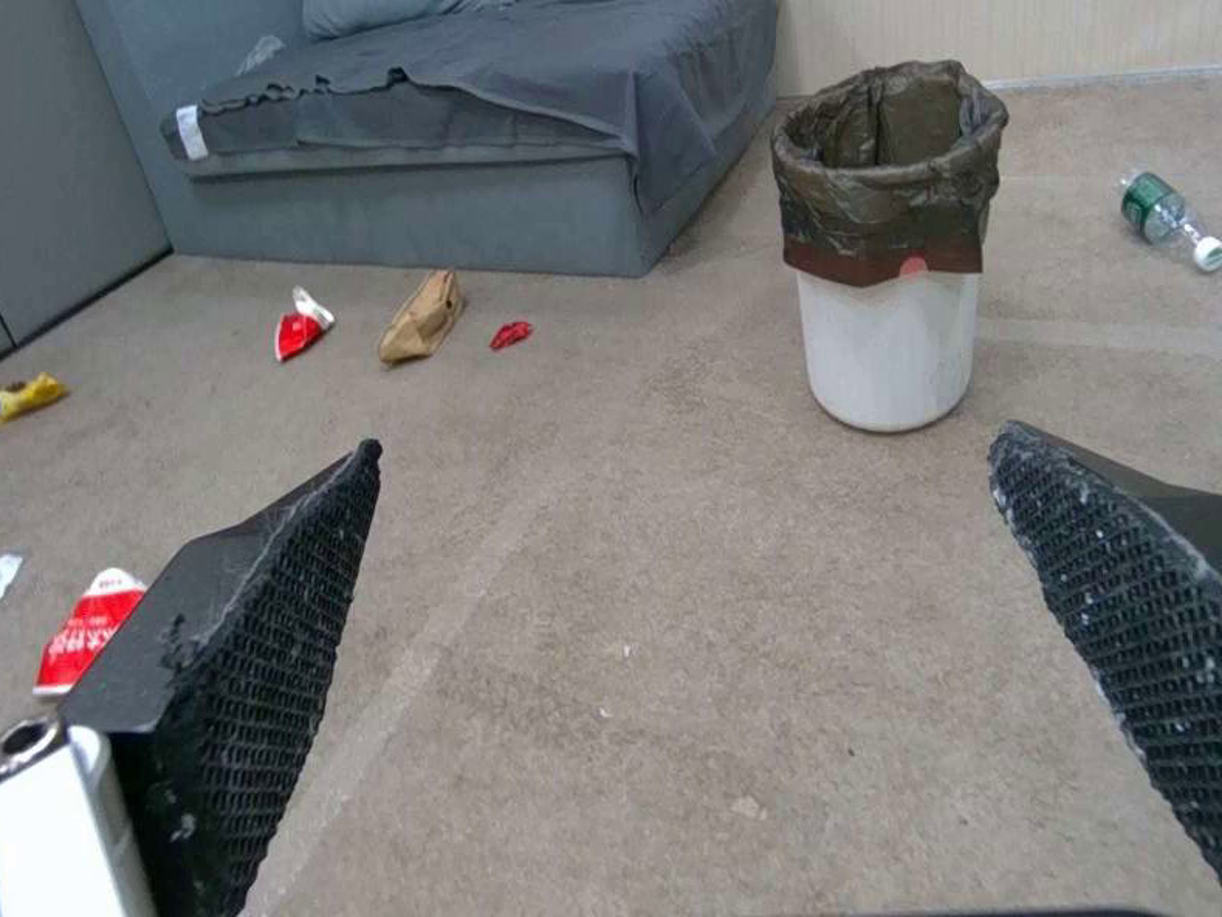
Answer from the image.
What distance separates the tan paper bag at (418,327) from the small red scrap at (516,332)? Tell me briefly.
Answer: About 155 mm.
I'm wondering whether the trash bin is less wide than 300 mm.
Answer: Yes
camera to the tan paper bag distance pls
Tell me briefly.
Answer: Depth: 1176 mm.
